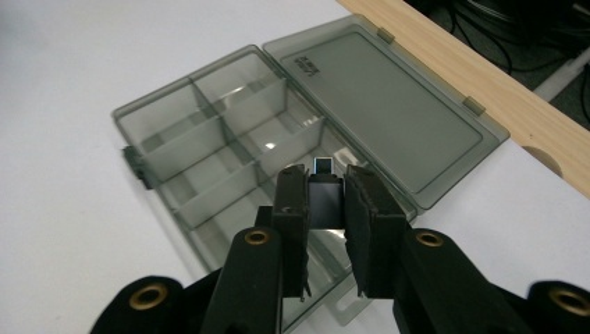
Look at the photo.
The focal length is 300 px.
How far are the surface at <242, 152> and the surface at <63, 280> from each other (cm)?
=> 15
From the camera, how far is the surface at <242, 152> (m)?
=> 0.23
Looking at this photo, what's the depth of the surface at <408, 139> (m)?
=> 0.27
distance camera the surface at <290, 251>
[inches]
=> 3
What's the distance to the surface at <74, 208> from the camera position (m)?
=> 0.24
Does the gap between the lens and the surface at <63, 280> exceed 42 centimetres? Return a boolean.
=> false
